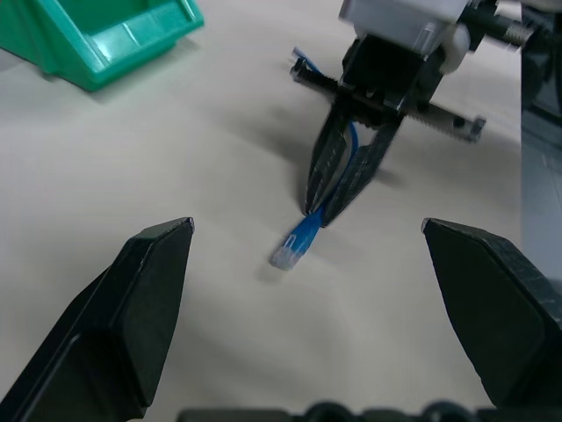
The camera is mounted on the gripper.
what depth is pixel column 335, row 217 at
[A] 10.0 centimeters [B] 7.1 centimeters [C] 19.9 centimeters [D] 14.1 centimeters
[C]
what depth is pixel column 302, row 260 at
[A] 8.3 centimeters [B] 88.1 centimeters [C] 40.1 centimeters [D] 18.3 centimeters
[D]
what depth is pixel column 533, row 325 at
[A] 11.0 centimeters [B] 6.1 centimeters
[B]
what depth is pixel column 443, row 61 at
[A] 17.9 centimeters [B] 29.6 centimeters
[A]
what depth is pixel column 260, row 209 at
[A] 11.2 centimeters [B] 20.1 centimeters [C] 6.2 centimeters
[B]
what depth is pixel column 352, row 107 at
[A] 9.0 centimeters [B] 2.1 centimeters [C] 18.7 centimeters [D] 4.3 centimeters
[C]
